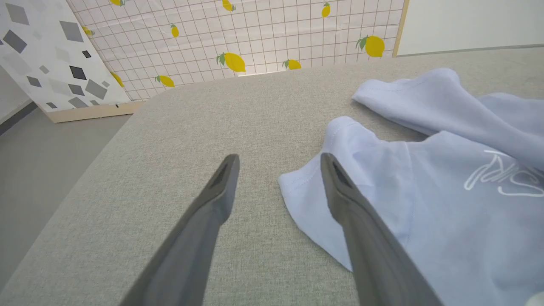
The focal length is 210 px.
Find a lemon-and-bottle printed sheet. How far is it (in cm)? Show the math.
Pixel: (171, 43)
Endpoints: (97, 50), (392, 50)
Span in pixels = 392 - 97 = 295 px
Actual span ≈ 124.8 cm
Depth = focal length × actual span / span in pixels = 210 × 124.8 / 295 = 88.8 cm
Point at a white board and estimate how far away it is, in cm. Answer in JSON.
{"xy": [448, 24], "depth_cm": 94.2}
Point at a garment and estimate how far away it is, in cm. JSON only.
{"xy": [474, 267], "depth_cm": 13.5}
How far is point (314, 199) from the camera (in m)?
0.185
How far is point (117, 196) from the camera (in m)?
0.236
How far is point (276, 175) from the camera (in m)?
0.217
